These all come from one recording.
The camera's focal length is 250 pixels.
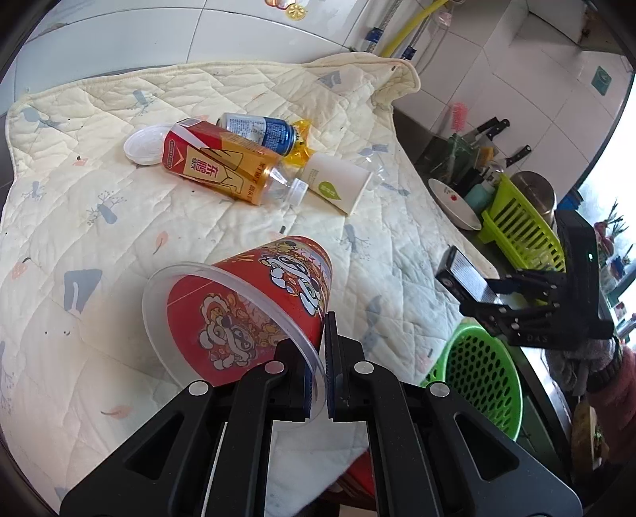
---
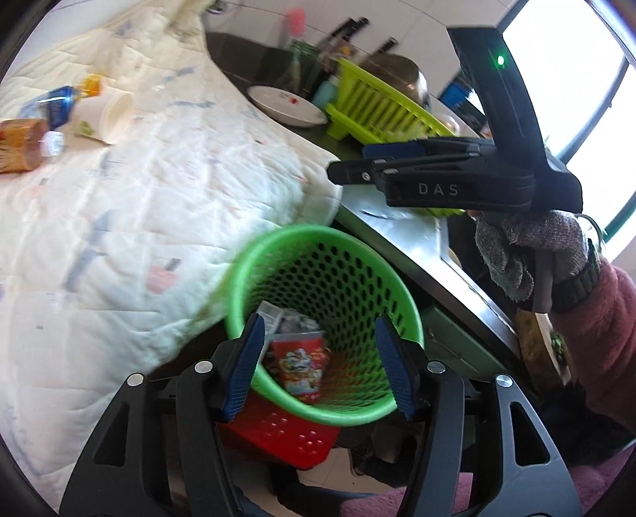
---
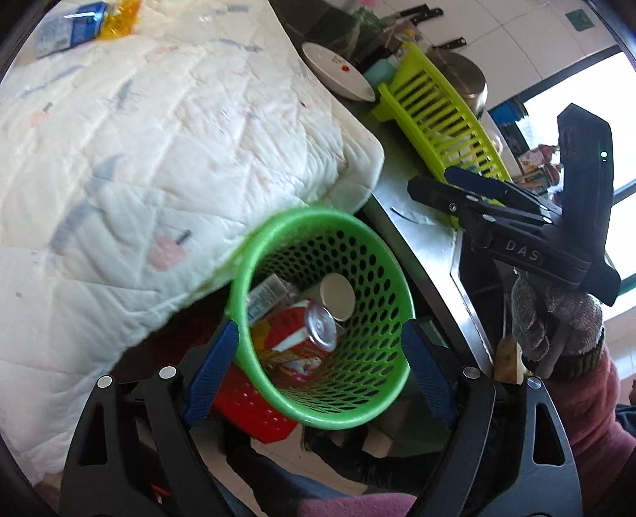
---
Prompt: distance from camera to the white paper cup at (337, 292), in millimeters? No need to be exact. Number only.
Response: 390

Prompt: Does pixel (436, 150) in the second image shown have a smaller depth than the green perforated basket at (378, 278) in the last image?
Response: Yes

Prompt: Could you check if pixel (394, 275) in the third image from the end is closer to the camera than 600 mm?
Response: Yes

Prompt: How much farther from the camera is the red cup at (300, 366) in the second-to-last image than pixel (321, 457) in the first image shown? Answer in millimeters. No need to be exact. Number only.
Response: 190

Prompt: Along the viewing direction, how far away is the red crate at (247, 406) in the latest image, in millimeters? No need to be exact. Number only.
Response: 387

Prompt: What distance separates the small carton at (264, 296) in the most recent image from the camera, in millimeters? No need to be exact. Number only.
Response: 384

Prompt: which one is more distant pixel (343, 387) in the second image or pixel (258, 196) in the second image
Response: pixel (343, 387) in the second image

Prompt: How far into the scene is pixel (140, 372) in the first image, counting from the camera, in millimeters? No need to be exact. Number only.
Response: 126

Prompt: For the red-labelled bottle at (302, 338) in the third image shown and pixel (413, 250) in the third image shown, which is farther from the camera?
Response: pixel (413, 250) in the third image shown

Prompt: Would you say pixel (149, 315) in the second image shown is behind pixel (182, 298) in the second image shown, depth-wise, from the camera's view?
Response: No

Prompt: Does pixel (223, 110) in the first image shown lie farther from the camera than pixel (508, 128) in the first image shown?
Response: No

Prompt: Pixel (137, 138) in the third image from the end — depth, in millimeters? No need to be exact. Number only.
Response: 251

